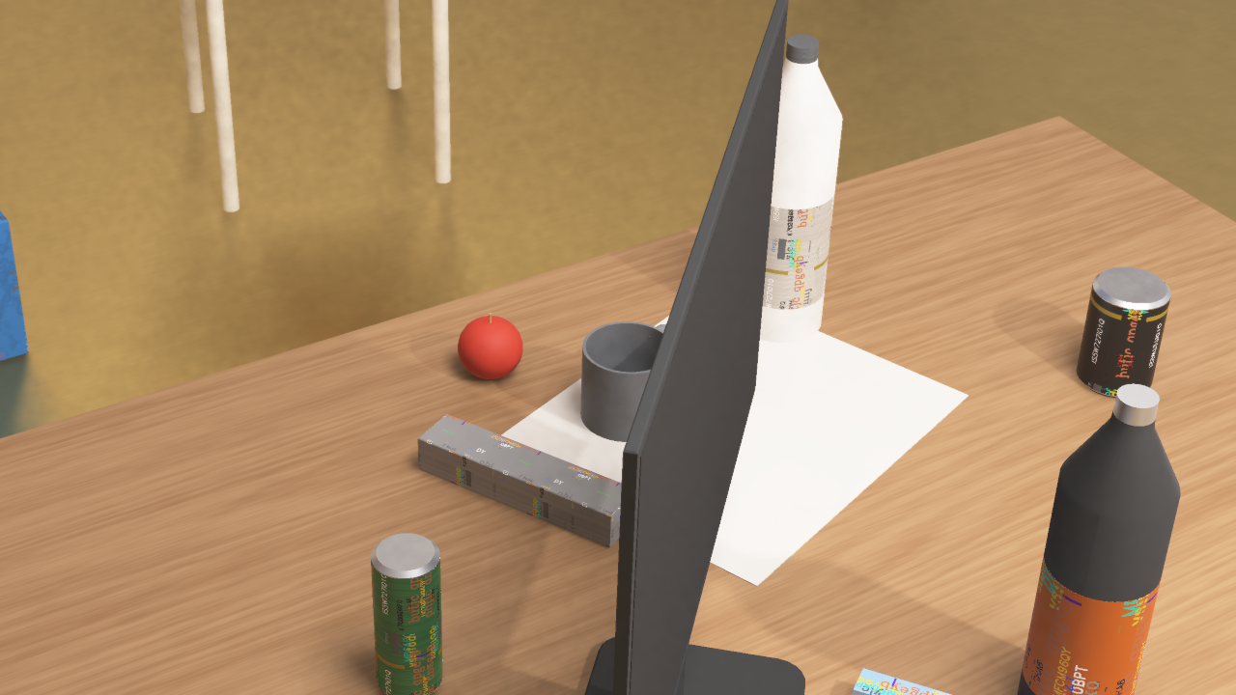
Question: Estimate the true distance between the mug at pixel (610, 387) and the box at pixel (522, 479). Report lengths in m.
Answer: Around 0.14 m.

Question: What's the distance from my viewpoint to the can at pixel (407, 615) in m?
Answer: The camera is 1.59 m from the can at pixel (407, 615).

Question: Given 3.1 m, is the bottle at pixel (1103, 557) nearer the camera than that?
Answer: Yes.

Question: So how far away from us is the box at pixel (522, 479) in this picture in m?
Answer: 1.82 m from the camera.

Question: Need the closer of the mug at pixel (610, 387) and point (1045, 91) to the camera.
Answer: Pretty sure it's the mug at pixel (610, 387).

